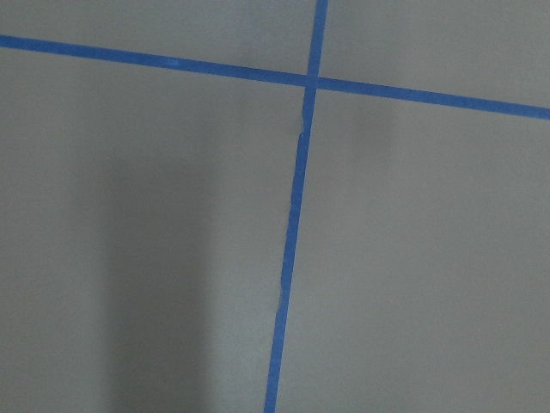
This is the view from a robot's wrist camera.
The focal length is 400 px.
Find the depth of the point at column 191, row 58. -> The camera is 13.4 inches from the point at column 191, row 58.
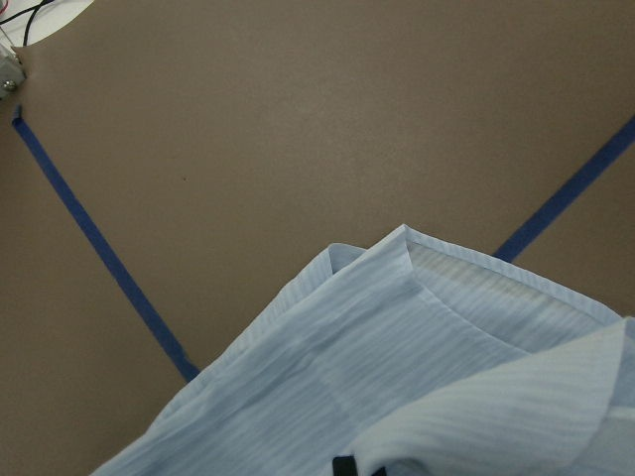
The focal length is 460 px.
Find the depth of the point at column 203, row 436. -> The camera is 9.8 inches from the point at column 203, row 436.
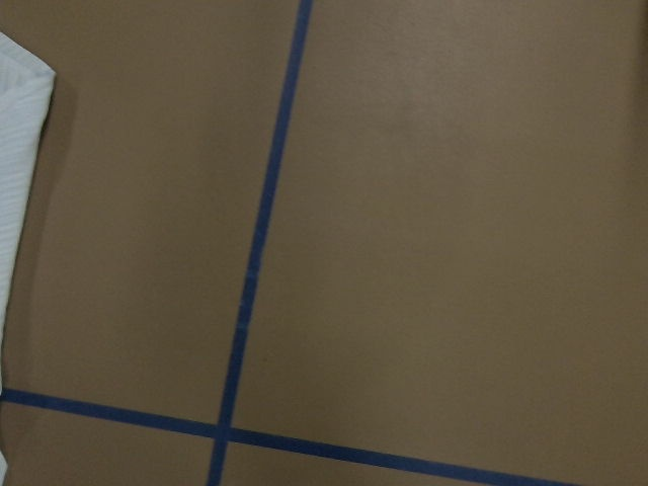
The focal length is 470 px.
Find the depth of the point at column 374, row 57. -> The camera is 14.0 inches from the point at column 374, row 57.
